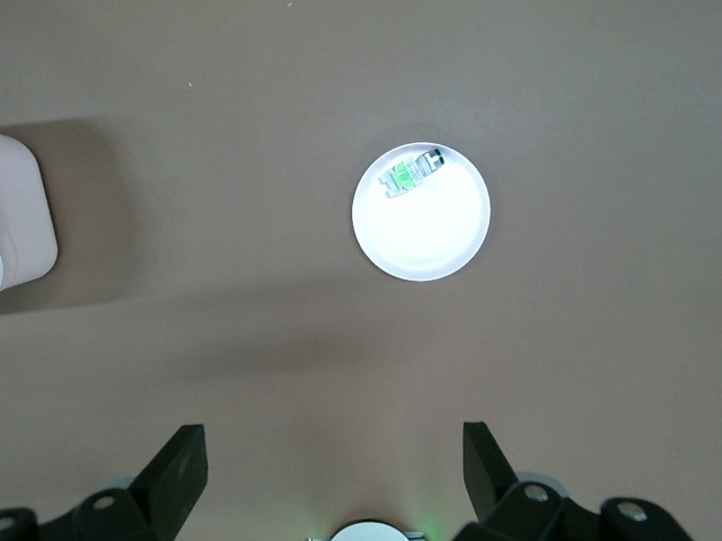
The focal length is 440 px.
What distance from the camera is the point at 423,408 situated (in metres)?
0.648

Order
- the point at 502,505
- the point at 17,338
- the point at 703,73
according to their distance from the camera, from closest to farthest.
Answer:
the point at 502,505, the point at 703,73, the point at 17,338

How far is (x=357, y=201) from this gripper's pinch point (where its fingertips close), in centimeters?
45.0

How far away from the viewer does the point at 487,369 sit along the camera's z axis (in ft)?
2.084

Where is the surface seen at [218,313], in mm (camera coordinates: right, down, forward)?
(-210, 60, 630)

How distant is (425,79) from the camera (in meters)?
0.569

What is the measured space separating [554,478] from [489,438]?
0.645 m

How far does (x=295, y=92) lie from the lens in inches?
22.67

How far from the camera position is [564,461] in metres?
0.658

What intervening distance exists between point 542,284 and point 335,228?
300mm

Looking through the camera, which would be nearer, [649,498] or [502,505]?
[502,505]

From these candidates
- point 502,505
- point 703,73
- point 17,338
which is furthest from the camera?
point 17,338

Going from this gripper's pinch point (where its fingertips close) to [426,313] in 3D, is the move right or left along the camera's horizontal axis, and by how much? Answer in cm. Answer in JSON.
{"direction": "right", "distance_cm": 10.1}

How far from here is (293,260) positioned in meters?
0.615

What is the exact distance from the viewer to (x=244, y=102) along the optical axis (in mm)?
579

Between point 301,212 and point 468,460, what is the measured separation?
50.1 centimetres

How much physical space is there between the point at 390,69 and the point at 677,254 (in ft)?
1.534

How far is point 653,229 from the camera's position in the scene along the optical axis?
595 mm

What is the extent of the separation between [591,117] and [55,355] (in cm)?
83.4

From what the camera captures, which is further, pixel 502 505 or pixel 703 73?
pixel 703 73

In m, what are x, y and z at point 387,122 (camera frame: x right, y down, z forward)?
(0.032, -0.200, 0.580)

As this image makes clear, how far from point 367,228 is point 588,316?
0.339 metres

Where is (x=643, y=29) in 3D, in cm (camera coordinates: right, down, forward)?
(35.7, -31.0, 55.2)

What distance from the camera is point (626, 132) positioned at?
1.884 feet

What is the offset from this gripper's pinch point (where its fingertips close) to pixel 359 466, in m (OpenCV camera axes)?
(0.004, 0.238, 0.503)

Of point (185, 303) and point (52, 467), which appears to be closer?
point (185, 303)

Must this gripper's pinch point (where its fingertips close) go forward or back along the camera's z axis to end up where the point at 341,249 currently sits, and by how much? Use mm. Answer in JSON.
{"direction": "forward", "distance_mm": 447}
